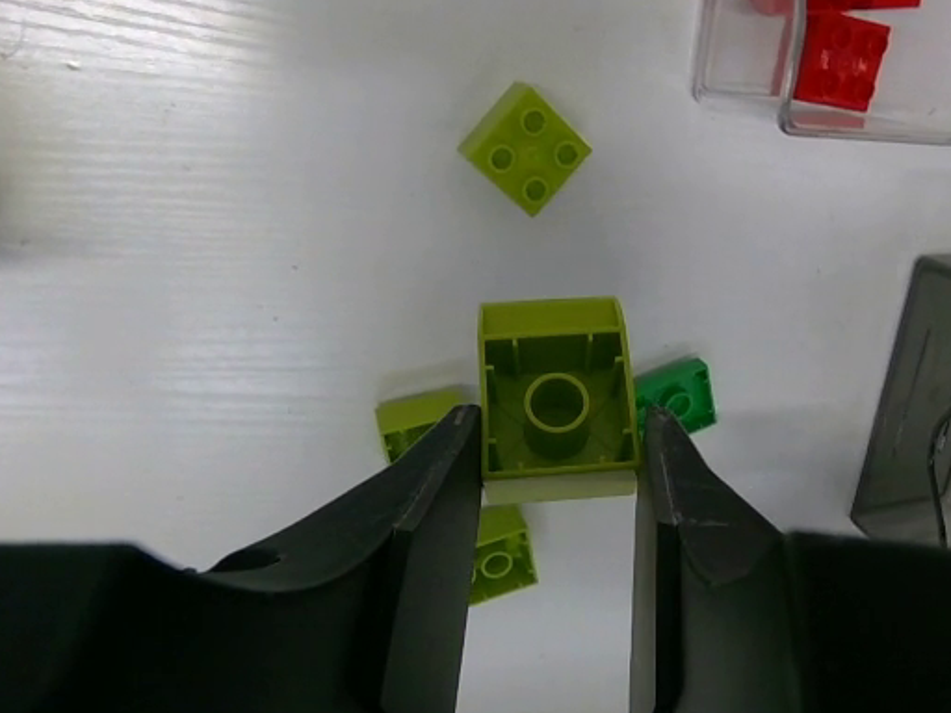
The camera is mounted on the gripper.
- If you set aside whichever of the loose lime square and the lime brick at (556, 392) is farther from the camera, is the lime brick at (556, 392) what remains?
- yes
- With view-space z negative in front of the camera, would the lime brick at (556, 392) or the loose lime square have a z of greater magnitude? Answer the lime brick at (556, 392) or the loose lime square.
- the loose lime square
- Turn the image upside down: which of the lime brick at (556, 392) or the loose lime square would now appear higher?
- the lime brick
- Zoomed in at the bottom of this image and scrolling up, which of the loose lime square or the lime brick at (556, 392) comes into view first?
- the lime brick
